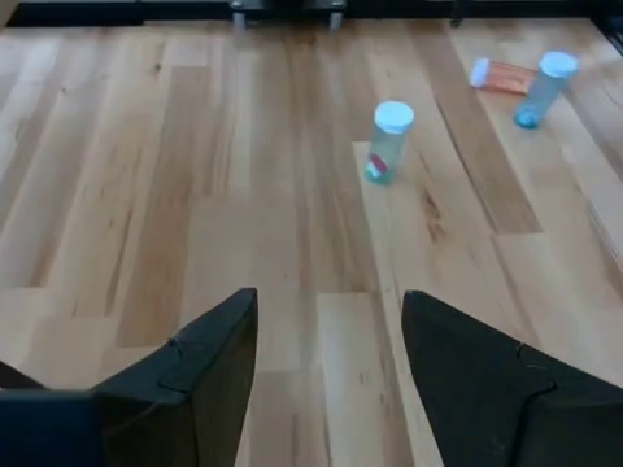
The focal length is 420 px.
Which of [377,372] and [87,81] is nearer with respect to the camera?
[377,372]

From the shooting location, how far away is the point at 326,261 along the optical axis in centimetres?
29.4

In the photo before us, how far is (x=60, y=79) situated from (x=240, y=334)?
421 mm

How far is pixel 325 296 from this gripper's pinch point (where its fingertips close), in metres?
0.171

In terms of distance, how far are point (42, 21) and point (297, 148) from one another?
0.331 m

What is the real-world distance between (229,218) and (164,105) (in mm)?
146

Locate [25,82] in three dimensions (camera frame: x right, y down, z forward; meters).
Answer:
(-0.272, -0.144, 0.389)

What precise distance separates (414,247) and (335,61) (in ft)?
0.755

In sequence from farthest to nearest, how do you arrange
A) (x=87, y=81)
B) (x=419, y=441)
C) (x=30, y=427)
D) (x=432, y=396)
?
(x=87, y=81) → (x=419, y=441) → (x=432, y=396) → (x=30, y=427)

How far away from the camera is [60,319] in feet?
0.848

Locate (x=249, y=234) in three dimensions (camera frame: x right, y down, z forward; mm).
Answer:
(-45, 0, 304)

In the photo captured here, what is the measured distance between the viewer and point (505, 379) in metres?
0.065

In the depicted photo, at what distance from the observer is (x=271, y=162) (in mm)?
346

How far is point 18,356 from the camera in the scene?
0.801 ft

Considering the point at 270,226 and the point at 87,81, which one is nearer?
the point at 270,226

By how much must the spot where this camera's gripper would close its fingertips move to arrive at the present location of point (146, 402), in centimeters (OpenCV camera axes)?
(-2.4, -0.2, -6.7)

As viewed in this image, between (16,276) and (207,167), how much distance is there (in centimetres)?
15.4

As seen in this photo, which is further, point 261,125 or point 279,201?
point 261,125

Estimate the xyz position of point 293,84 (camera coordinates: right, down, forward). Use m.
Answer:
(-0.017, -0.143, 0.406)

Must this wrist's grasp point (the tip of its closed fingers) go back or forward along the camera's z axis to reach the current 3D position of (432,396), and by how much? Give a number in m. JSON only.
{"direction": "back", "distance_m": 0.020}

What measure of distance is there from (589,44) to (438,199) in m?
0.313

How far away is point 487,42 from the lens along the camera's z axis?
0.468m

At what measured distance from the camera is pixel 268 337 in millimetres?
261

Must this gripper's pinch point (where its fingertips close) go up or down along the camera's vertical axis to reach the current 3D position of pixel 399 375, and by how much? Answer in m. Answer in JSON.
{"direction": "down", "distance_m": 0.065}

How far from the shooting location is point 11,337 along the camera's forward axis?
25.0cm

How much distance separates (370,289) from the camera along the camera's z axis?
28.4cm

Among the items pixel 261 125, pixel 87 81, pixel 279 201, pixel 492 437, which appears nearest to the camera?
pixel 492 437
